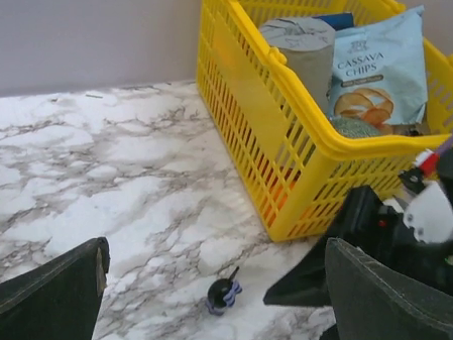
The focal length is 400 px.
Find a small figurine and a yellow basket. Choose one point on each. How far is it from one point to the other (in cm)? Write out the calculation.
Small figurine: pixel (222, 294), depth ≈ 45.5 cm
Yellow basket: pixel (298, 167), depth ≈ 46.8 cm
Difference across the image ≈ 17.1 cm
Depth difference = 46.8 - 45.5 = 1.3 cm
Distance = √(difference across the image² + depth difference²) = √(17.1² + 1.3²) = 17.1 cm
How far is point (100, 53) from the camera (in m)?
0.659
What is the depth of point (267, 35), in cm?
51.0
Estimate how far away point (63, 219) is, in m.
0.524
